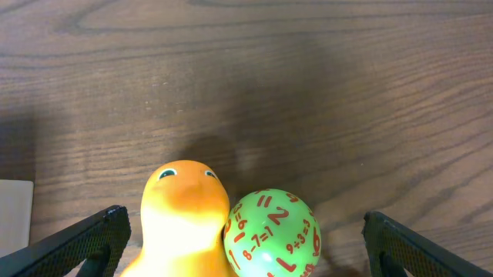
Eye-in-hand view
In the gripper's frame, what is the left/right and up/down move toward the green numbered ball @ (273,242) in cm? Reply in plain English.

Move the gripper 1.7 centimetres right and 4.4 centimetres down.

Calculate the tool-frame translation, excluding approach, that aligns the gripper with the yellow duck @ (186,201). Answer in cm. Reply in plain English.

The sideways and vertical offset from the gripper's axis to the yellow duck @ (186,201) is 3.6 centimetres left and 2.8 centimetres down.

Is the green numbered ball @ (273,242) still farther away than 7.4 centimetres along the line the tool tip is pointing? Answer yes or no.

No.

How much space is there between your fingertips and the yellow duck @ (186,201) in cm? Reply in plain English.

It measures 6.8 centimetres.

